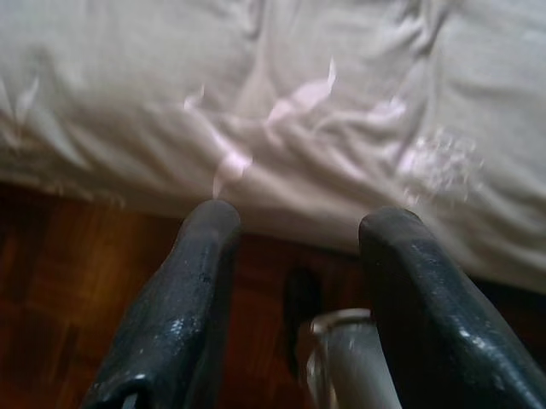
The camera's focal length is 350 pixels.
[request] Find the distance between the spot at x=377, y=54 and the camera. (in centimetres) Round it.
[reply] 27 centimetres.
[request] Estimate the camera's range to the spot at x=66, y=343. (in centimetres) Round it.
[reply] 98 centimetres.
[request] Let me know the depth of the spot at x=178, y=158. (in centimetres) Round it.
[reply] 28 centimetres.
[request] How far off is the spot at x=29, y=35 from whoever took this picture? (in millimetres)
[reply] 287 millimetres.
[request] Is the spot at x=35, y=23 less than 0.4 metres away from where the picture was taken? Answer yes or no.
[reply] Yes.
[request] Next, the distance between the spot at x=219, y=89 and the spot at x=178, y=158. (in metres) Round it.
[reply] 0.07 metres.
